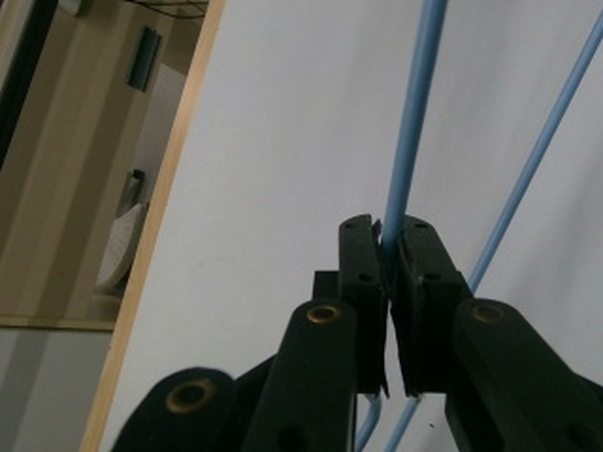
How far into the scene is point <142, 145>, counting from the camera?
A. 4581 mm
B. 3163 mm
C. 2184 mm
C
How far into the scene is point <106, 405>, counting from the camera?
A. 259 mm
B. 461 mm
B
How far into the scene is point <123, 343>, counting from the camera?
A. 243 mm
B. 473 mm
B
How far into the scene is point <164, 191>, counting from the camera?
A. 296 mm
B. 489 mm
B
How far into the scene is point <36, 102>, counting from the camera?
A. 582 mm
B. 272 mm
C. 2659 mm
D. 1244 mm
D
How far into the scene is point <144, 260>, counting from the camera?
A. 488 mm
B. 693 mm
A
